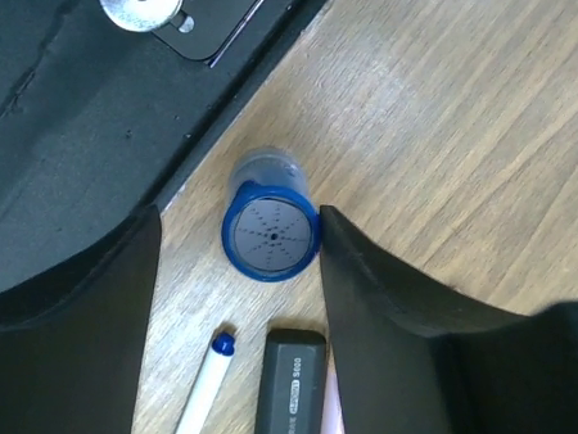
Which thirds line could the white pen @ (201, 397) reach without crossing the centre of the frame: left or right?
left
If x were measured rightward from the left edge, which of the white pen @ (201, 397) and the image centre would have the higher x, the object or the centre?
the centre
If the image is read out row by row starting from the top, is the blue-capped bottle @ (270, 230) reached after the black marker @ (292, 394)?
no
